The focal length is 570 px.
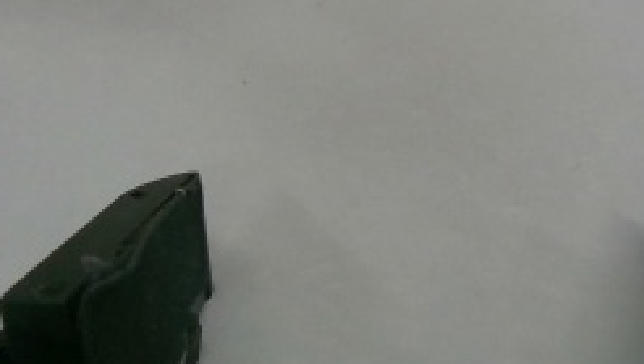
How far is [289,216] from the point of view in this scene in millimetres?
117

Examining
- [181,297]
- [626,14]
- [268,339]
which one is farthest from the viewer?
[626,14]

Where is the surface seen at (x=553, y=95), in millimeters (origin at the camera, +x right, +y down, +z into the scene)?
(53, -20, 124)

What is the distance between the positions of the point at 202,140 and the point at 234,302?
0.036m

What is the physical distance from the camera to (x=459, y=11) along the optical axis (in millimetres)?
136

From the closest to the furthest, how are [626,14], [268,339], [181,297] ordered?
[181,297]
[268,339]
[626,14]

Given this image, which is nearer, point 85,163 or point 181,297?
point 181,297

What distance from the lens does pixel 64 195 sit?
12.4 centimetres

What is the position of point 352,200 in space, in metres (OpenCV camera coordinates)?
(0.007, 0.004, 0.118)

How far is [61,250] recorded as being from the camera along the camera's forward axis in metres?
0.073

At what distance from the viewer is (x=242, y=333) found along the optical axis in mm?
109

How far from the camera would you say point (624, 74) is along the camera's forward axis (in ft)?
0.410

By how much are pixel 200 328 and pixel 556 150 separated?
81 mm

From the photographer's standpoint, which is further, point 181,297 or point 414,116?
point 414,116

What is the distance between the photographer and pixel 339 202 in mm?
118

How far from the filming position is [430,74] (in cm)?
12.9

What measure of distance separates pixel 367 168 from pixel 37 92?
0.076m

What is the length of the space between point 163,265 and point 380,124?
0.062 metres

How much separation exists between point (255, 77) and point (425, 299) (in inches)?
2.48

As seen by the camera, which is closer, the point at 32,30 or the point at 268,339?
the point at 268,339

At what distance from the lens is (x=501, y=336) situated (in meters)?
0.104

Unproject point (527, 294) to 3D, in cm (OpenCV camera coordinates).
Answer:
(4.0, 2.2, 10.7)
